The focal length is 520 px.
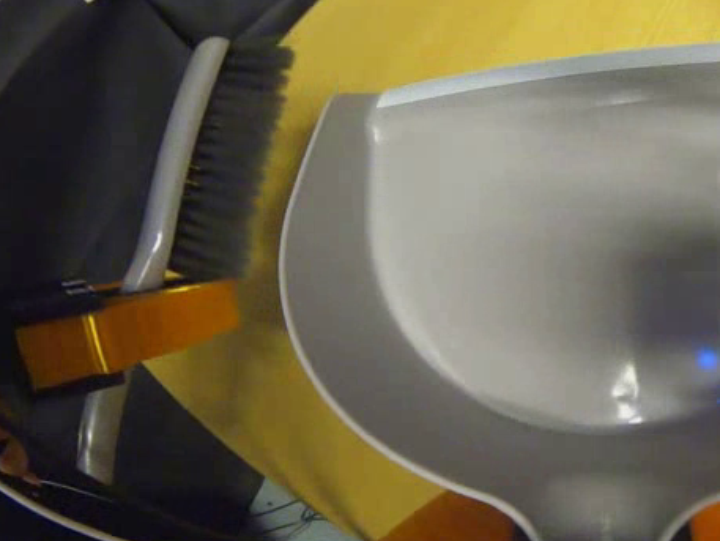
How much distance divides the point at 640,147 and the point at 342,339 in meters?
0.12

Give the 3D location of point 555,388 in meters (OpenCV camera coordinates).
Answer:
(0.056, 0.042, 0.140)

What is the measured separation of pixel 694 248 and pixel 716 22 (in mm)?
271

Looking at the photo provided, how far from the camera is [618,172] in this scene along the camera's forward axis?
0.14 metres

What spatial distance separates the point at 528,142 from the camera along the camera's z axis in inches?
6.45

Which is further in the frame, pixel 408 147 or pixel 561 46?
pixel 561 46

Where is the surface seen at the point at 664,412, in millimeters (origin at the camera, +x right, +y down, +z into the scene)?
(81, 48, 119)

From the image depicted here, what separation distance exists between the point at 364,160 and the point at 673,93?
0.12m

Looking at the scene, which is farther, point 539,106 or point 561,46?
point 561,46

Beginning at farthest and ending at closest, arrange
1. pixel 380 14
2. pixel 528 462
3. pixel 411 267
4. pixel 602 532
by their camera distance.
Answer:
pixel 380 14 → pixel 411 267 → pixel 528 462 → pixel 602 532

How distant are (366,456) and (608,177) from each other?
0.785 ft

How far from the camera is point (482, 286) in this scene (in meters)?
0.16

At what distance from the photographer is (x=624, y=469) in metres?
0.10

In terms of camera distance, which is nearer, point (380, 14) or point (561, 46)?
point (561, 46)

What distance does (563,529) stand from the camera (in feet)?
0.30

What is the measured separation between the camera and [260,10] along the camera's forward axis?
2.407 ft

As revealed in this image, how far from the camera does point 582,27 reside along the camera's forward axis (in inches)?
12.55

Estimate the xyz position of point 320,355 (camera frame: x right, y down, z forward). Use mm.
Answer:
(-13, 27, 147)

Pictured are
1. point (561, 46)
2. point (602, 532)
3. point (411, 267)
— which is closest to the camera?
point (602, 532)

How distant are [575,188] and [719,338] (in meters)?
0.07

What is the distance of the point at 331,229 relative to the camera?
0.18 metres

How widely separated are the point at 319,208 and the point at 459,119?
0.07m

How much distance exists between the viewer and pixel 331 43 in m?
0.52
